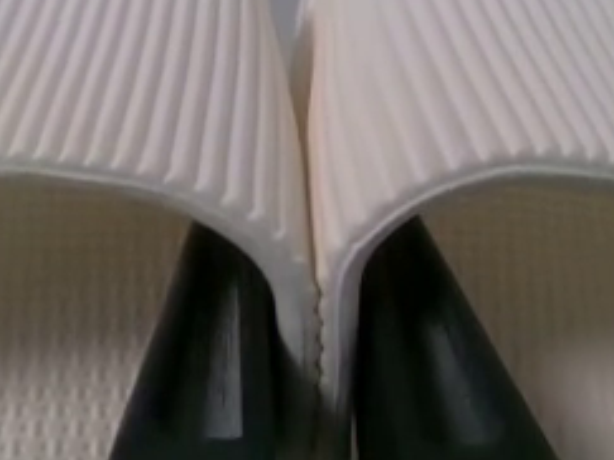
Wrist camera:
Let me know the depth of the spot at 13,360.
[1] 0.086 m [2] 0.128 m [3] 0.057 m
2
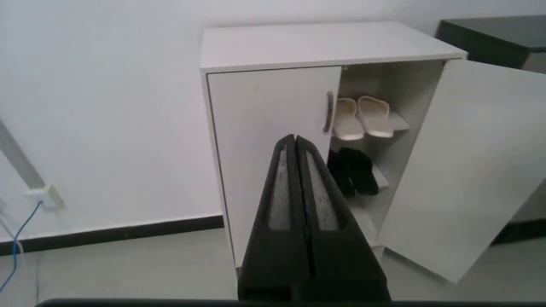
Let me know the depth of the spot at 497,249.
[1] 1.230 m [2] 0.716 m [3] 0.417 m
1
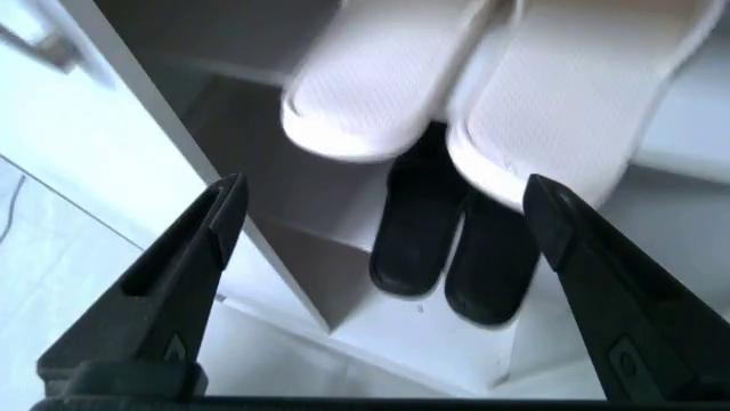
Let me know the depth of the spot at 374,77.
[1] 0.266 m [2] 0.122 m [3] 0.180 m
3
